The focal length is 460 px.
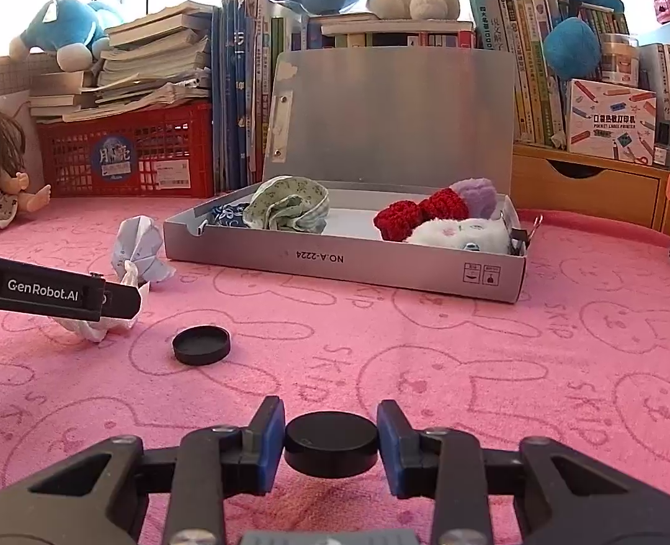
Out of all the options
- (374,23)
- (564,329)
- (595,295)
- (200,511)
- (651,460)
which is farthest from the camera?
(374,23)

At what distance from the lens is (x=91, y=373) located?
23.0 cm

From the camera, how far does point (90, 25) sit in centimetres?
62.0

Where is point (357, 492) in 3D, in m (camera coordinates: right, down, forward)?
(0.009, 0.083, 0.162)

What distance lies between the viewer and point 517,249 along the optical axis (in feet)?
1.123

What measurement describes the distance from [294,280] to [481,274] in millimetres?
139

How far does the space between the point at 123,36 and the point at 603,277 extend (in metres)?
0.717

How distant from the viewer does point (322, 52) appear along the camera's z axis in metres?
0.568

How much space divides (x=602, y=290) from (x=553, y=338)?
0.374 ft

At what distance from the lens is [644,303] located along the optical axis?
0.317 meters

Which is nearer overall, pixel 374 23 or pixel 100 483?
pixel 100 483

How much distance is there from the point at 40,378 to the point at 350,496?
0.186 m

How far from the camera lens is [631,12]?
53.5 centimetres

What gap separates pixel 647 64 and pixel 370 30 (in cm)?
37.6

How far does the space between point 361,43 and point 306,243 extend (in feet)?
1.209

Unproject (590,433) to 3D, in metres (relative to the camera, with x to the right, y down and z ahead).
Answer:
(0.121, 0.075, 0.185)

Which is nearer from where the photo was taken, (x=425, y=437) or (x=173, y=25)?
(x=425, y=437)

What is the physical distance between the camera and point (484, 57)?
501mm

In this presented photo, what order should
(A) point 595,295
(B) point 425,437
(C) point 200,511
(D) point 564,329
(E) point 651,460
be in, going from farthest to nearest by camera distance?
(A) point 595,295, (D) point 564,329, (E) point 651,460, (B) point 425,437, (C) point 200,511

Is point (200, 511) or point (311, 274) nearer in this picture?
point (200, 511)

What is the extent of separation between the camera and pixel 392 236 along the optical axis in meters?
0.401

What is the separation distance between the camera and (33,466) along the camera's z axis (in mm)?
159

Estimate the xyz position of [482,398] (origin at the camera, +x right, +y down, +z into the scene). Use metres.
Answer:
(0.074, 0.062, 0.215)
